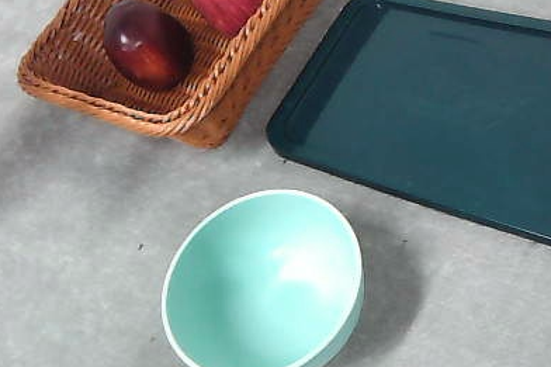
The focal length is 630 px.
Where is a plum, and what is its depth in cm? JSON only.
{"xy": [148, 44], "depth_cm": 48.4}
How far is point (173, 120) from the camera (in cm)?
42.9
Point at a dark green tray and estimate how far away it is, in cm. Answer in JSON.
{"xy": [485, 113], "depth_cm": 43.3}
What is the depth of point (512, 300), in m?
0.370
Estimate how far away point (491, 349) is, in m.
0.361
